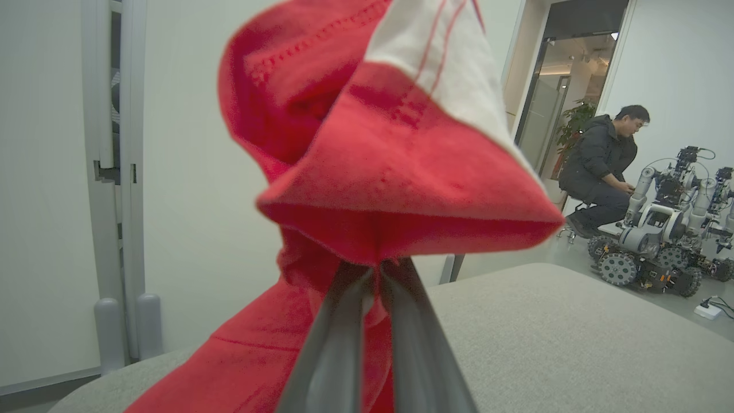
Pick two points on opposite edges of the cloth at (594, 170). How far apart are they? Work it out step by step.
True size: about 58.1 cm
Opposite edges: (580, 198), (615, 132)
Size in pixels = sqrt((615 - 580)^2 + (198 - 132)^2) = 75 px
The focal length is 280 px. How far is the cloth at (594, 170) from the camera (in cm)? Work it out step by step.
Depth = focal length * true size / size in pixels = 280 * 58.1 / 75 = 216.9 cm
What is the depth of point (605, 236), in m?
1.790
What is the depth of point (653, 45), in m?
2.577
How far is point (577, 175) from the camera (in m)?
2.290
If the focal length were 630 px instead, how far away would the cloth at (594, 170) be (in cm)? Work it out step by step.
Depth = focal length * true size / size in pixels = 630 * 58.1 / 75 = 488.0 cm
